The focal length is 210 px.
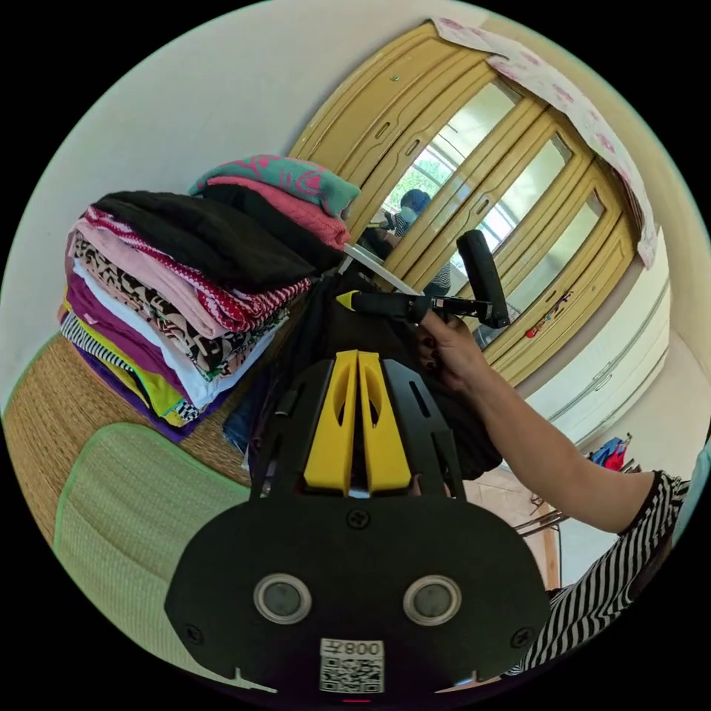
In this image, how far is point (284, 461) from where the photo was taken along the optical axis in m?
0.066

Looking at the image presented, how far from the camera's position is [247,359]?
21.1cm

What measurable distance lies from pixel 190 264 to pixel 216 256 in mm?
21

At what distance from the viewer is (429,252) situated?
0.590 m

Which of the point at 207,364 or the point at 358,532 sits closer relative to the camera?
the point at 358,532

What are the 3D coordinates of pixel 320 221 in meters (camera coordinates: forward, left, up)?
(0.340, 0.071, 0.270)

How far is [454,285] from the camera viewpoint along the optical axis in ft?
2.274

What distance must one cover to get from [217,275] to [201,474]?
22.7cm

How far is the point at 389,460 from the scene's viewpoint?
0.223 feet

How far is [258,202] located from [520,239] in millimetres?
776

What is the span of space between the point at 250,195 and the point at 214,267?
0.362 meters

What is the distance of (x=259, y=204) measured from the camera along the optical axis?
1.009 feet

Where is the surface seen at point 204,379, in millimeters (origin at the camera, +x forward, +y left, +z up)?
(146, 128, -14)

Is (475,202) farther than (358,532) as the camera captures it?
Yes

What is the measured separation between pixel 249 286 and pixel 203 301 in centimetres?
3.7

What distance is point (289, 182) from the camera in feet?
0.954

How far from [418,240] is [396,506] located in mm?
696

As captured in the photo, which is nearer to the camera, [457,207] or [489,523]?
[489,523]

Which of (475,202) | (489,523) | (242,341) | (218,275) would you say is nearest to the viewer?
(489,523)

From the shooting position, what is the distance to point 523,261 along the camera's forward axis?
0.540m

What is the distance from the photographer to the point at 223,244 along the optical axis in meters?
0.100

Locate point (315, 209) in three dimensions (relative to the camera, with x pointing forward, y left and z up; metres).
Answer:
(0.335, 0.082, 0.298)

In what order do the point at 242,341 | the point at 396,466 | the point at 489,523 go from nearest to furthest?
the point at 489,523, the point at 396,466, the point at 242,341
